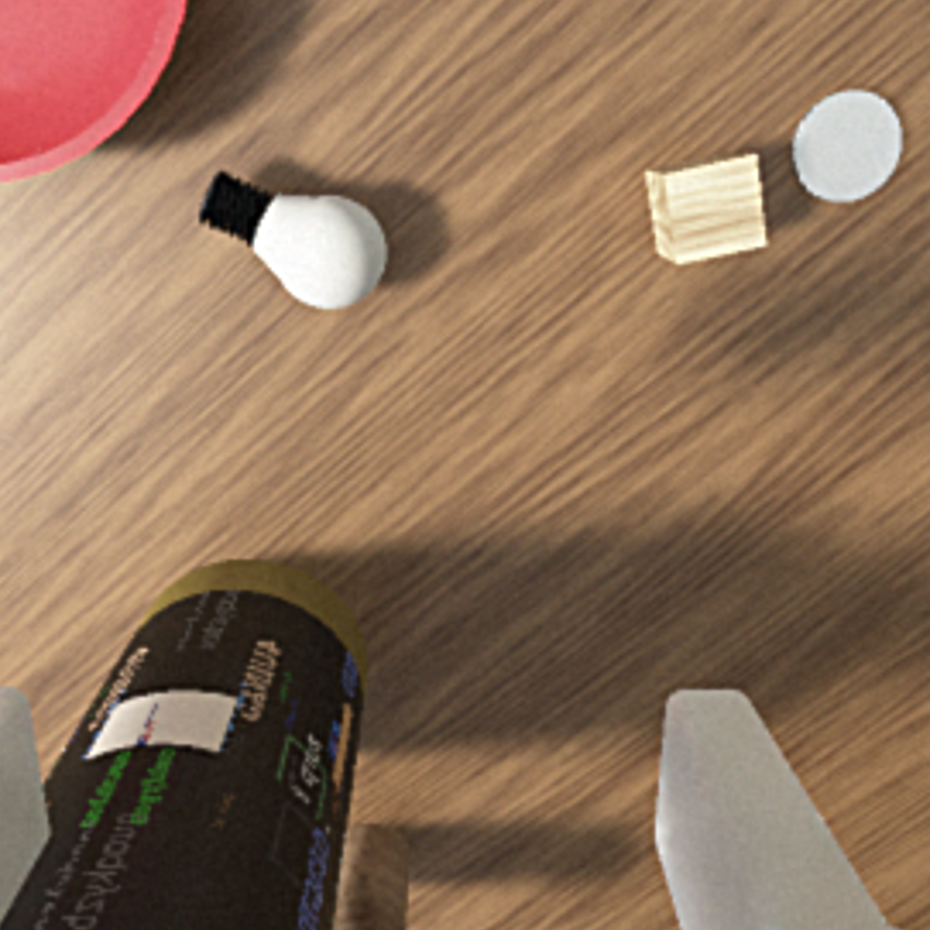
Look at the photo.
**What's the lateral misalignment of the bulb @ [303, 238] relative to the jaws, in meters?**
0.018 m to the left

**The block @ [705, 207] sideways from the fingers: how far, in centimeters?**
5.9 cm to the right

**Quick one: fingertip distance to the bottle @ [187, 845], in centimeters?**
approx. 5.5 cm

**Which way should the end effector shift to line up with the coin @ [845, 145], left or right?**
right

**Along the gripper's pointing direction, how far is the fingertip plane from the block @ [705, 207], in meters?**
approx. 0.101 m

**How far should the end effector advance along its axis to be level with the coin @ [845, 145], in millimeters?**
approx. 117 mm

